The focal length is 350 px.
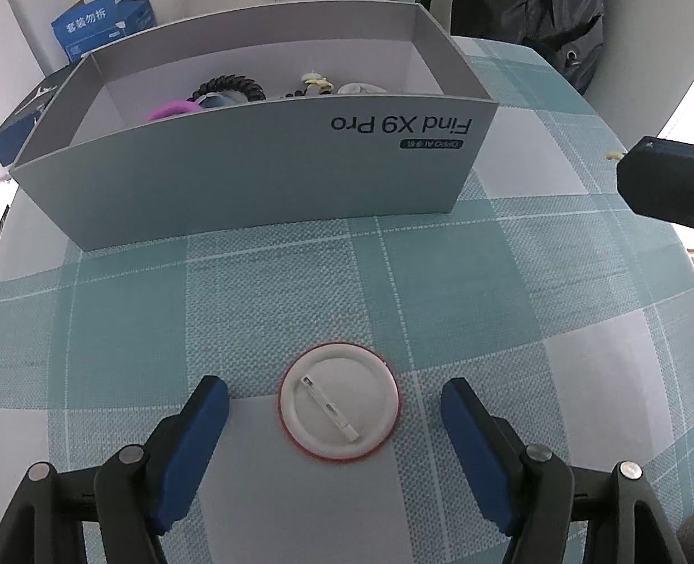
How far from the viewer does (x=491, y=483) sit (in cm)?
6.8

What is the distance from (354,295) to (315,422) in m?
0.050

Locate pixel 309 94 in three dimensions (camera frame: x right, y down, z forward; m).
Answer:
(-0.020, -0.103, 0.171)

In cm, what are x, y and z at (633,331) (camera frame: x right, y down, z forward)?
(14.2, 2.3, 12.9)

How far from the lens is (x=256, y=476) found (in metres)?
0.103

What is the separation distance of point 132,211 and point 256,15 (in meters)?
0.115

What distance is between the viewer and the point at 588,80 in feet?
1.130

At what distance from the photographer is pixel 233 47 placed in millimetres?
148

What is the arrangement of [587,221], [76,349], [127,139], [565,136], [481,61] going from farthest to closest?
[481,61] → [565,136] → [587,221] → [76,349] → [127,139]

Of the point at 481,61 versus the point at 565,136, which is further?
the point at 481,61

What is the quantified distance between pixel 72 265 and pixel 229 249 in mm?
85

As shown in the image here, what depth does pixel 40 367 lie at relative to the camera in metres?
0.110

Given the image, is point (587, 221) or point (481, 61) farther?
point (481, 61)

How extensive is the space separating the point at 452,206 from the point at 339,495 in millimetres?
125

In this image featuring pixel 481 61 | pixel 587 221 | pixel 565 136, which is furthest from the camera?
pixel 481 61

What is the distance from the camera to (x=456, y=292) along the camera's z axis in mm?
136

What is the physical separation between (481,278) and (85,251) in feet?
0.604

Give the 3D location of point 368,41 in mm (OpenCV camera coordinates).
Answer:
(13, -130, 156)

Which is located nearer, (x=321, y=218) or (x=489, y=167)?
(x=321, y=218)

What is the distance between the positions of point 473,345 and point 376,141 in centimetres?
8.2

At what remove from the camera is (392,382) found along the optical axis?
117mm

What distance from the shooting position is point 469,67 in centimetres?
10.7

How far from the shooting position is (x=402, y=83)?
0.593 feet
